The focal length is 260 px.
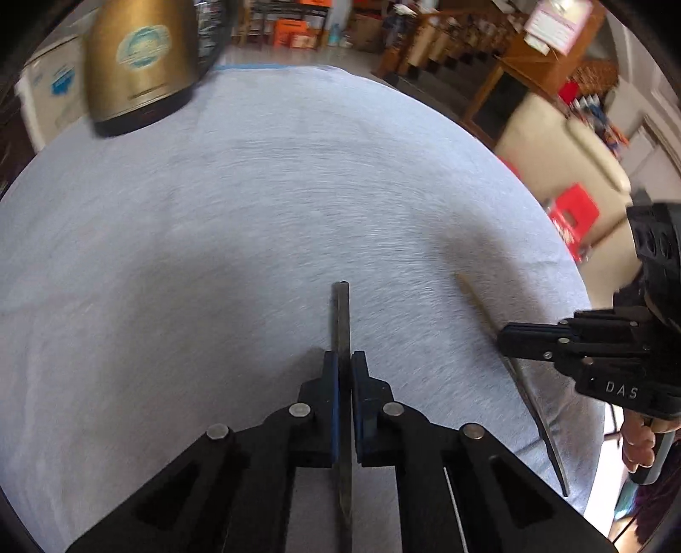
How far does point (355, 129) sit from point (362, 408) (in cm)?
25.0

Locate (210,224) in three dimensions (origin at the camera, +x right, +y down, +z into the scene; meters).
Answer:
(-0.077, -0.040, 0.139)

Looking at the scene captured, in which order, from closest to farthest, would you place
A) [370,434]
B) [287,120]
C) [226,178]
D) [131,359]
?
[370,434]
[131,359]
[226,178]
[287,120]

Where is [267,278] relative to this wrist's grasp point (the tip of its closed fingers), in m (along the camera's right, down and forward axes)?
(-0.037, -0.042, 0.002)

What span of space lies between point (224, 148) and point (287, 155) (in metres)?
0.053

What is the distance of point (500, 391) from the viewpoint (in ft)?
0.446

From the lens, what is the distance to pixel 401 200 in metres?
0.188

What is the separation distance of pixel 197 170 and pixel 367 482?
22.1 centimetres

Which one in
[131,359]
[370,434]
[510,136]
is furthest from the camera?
[510,136]

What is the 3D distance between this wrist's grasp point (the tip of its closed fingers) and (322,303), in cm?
3.0

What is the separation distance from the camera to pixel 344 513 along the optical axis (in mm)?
87

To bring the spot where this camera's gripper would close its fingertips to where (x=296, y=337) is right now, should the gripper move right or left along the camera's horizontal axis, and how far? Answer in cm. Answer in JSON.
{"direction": "left", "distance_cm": 2.0}

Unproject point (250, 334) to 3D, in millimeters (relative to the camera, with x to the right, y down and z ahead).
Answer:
(-42, 20, 118)

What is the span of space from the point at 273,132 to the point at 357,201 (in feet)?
0.355

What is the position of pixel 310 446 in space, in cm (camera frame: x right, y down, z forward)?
(-0.8, 4.4, 6.5)

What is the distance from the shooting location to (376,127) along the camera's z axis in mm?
240

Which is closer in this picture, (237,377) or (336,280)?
(237,377)

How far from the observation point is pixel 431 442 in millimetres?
61

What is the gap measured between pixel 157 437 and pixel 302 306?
0.099m

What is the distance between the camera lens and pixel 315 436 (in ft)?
0.225

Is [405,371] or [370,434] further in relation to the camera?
[405,371]

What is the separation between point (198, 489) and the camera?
4.3 centimetres

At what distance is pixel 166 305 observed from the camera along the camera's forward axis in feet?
0.367

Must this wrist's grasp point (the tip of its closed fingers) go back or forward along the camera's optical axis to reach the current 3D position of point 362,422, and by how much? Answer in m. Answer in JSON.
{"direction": "back", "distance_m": 0.056}

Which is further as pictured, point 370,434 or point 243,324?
point 243,324

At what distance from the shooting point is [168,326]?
108mm

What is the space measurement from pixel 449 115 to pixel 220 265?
250.8cm
